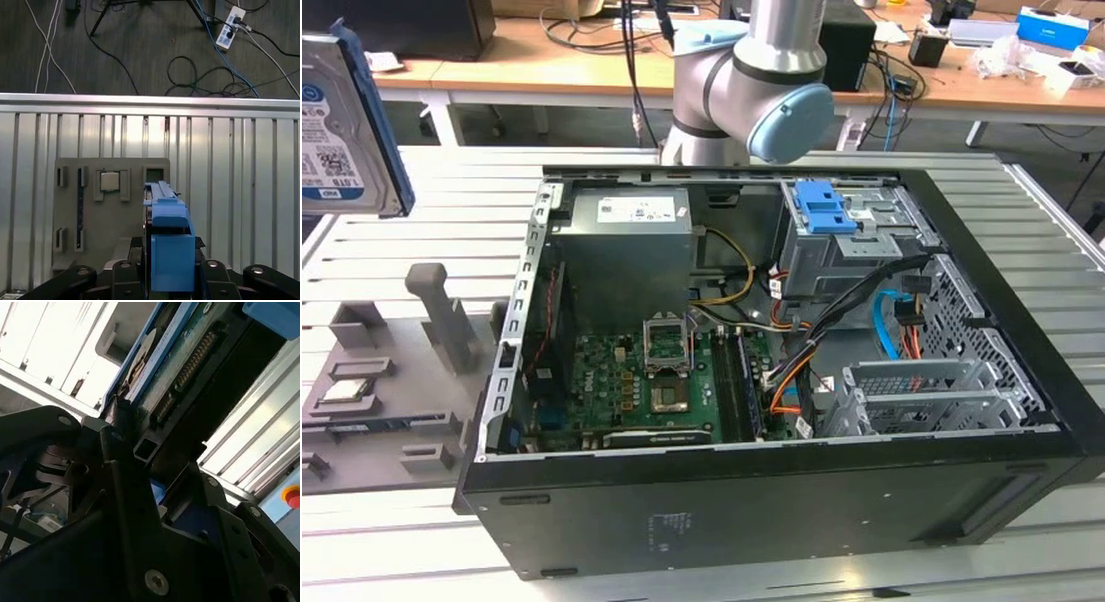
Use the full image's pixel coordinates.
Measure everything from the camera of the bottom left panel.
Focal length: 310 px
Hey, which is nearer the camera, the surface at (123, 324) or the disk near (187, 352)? the disk near (187, 352)
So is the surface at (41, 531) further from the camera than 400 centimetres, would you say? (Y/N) N
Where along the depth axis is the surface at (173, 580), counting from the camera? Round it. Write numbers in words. seven centimetres
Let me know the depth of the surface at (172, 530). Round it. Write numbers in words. nine centimetres
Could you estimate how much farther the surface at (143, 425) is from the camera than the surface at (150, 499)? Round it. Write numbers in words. four centimetres
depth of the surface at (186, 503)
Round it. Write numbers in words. twelve centimetres
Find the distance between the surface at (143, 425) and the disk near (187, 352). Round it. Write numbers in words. three centimetres
